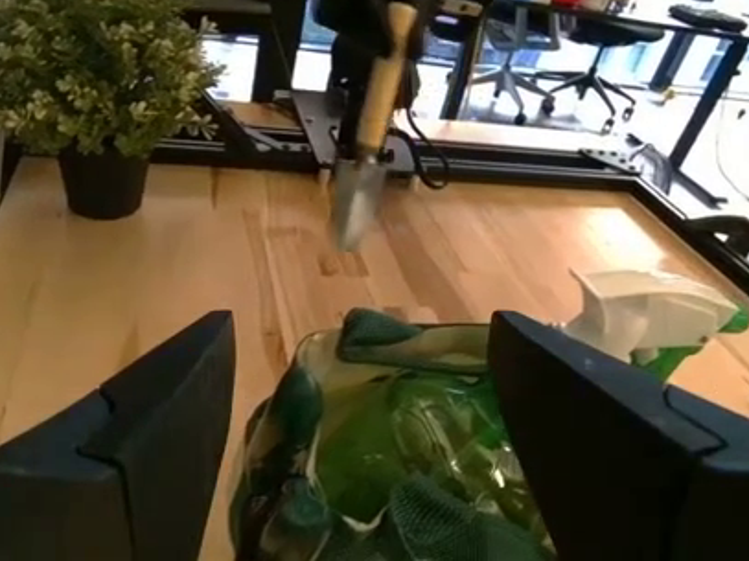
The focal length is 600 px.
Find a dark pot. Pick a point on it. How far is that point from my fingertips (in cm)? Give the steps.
Where the fingertips would meet: at (375, 333), depth ~ 10.9 cm
Dark pot: at (103, 175), depth ~ 49.2 cm
Ahead = object depth - fingertip depth = 49.2 - 10.9 = 38.3 cm
Right of the fingertips ~ -18.7 cm
Down from the fingertips ~ -6.5 cm
Distance = sqrt(ahead**2 + right**2 + down**2) = sqrt(38.3**2 + (-18.7)**2 + (-6.5)**2) = 43.1 cm
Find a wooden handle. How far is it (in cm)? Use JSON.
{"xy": [402, 11], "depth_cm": 36.8}
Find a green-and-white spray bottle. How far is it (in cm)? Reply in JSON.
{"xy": [650, 315], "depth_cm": 22.1}
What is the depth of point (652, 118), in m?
3.69
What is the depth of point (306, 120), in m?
0.72
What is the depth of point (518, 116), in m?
3.41
